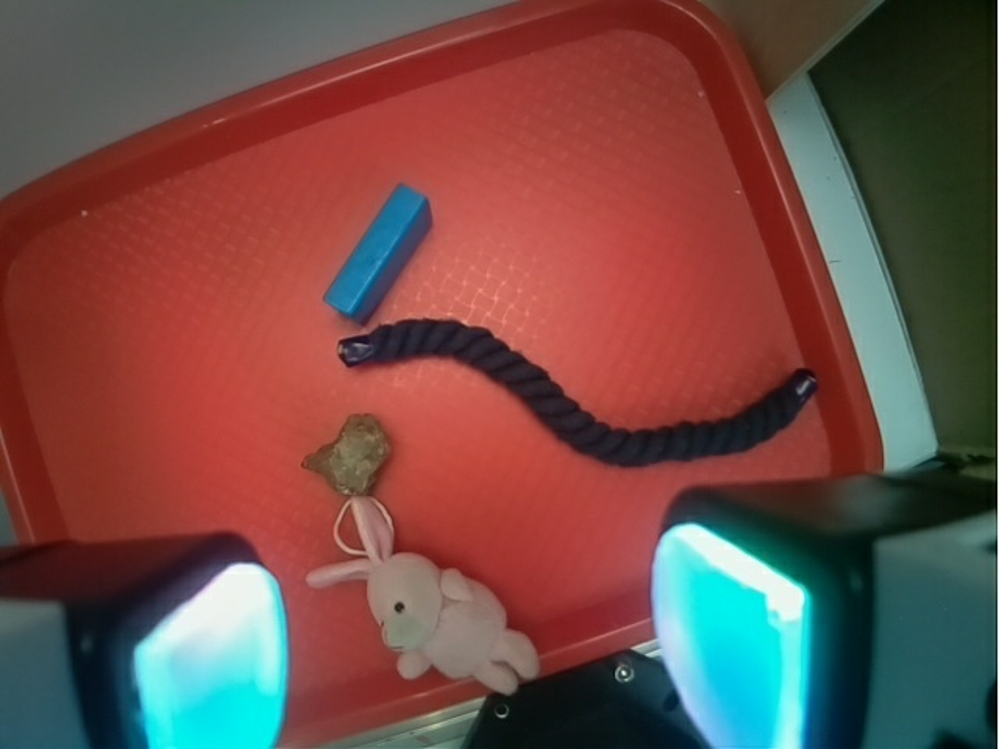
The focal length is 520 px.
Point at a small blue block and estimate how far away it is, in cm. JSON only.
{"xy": [378, 255], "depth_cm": 22.2}
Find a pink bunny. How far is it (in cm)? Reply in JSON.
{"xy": [430, 614], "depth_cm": 21.7}
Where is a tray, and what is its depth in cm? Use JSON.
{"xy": [189, 141], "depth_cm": 24.1}
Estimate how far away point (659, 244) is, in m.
0.249
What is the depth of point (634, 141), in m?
0.249
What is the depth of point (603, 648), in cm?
23.5
